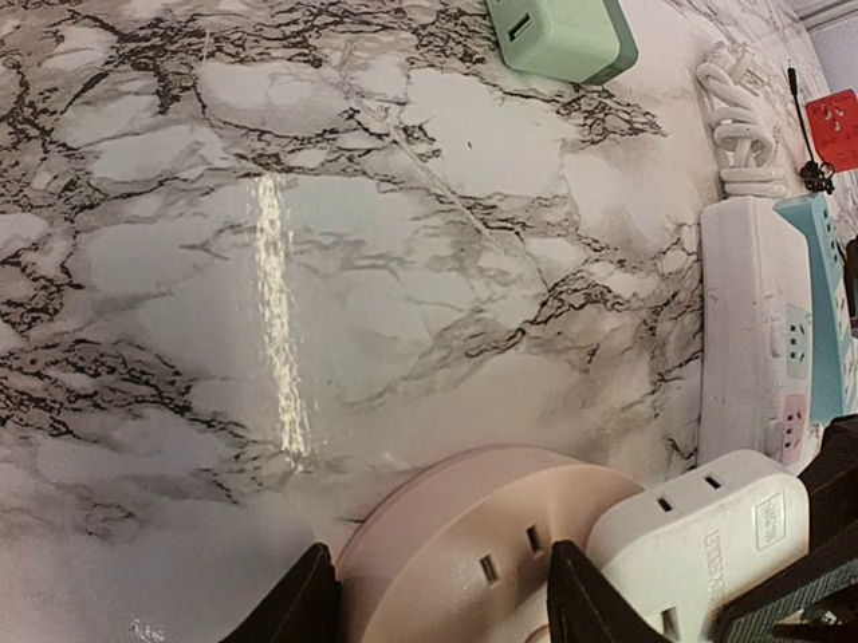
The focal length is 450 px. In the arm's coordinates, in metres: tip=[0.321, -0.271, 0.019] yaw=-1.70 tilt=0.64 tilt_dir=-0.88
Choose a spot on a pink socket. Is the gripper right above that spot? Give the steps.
Pink socket: at (468, 549)
Spot straight below the gripper: (442, 565)
Error right in the picture ~ 0.001 m
Error up in the picture ~ 0.008 m
Picture right, in the arm's axes = (cos(yaw), sin(yaw)) = (cos(-1.70), sin(-1.70)) = (-0.129, -0.992)
Picture up, in the arm's axes = (-sin(yaw), cos(yaw)) = (0.992, -0.129)
Move = error right * picture right + error up * picture up = 0.001 * (-0.129, -0.992) + 0.008 * (0.992, -0.129) = (0.008, -0.002) m
Goal = tip + move = (0.321, -0.271) + (0.008, -0.002) = (0.329, -0.273) m
Length of the move = sqrt(0.008**2 + (-0.002)**2) = 0.008 m
Lined up (within 0.02 m)? 0.008 < 0.02, so yes
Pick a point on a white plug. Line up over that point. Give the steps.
White plug: at (697, 536)
Spot straight below the gripper: (442, 565)
Error right in the picture ~ 0.041 m
Error up in the picture ~ 0.008 m
Picture right, in the arm's axes = (cos(yaw), sin(yaw)) = (cos(-1.70), sin(-1.70)) = (-0.129, -0.992)
Picture up, in the arm's axes = (-sin(yaw), cos(yaw)) = (0.992, -0.129)
Move = error right * picture right + error up * picture up = 0.041 * (-0.129, -0.992) + 0.008 * (0.992, -0.129) = (0.003, -0.042) m
Goal = tip + move = (0.321, -0.271) + (0.003, -0.042) = (0.324, -0.313) m
Length of the move = sqrt(0.003**2 + (-0.042)**2) = 0.042 m
Lined up to begin with (within 0.02 m)? 0.042 >= 0.02, so no
